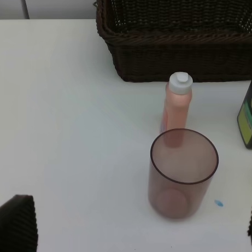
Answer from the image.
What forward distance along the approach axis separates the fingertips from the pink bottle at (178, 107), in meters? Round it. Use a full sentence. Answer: Counting only the direction the gripper points, the pink bottle at (178, 107) is ahead of the jaw tips by 0.28 meters.
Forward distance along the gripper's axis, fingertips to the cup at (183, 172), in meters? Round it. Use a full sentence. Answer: In the pointing direction, the distance still to close between the jaws and the cup at (183, 172) is 0.22 meters.
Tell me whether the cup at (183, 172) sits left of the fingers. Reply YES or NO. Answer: NO
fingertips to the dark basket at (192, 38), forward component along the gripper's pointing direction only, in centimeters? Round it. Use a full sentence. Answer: Counting only the direction the gripper points, the dark basket at (192, 38) is ahead of the jaw tips by 38 centimeters.
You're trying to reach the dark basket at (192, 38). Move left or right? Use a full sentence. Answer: Relative to my fingers, the dark basket at (192, 38) is on my right.
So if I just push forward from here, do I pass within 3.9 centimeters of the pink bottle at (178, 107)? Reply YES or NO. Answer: NO
